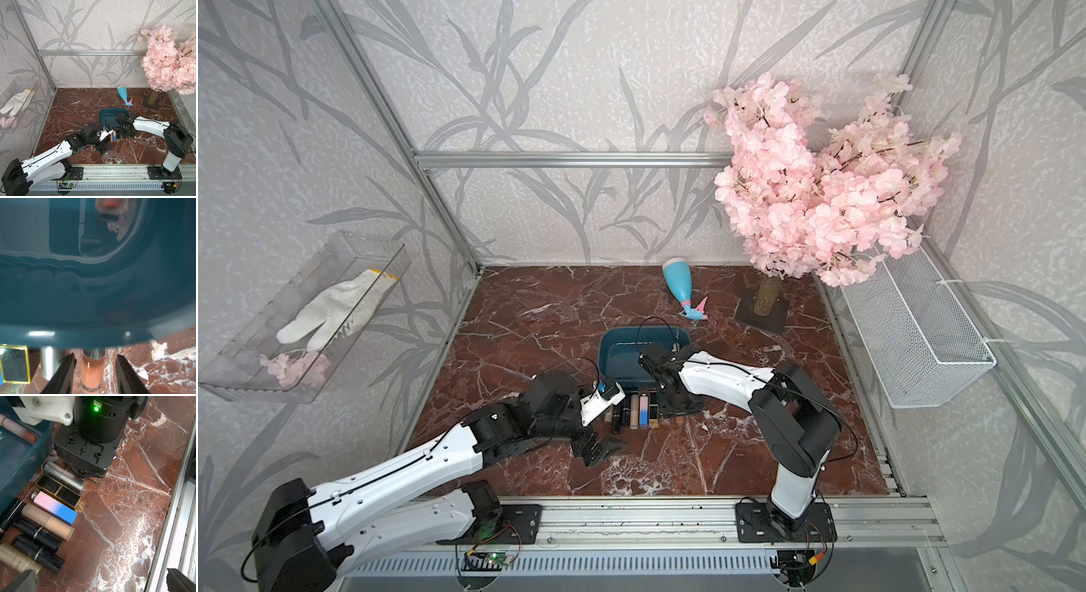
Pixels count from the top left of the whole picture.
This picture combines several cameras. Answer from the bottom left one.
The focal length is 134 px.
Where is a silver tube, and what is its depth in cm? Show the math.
Location: (63, 476)
Endpoints: (44, 465), (83, 489)
Apparent size = sqrt((83 - 44)^2 + (489 - 465)^2) = 46 px
Real size ≈ 7.8 cm
Depth = focal length * real size / apparent size = 134 * 7.8 / 46 = 22.7 cm
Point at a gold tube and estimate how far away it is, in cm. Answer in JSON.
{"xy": [16, 559], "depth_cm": 18.2}
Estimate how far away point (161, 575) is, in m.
0.231
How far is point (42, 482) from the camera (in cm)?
22.1
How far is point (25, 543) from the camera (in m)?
0.192
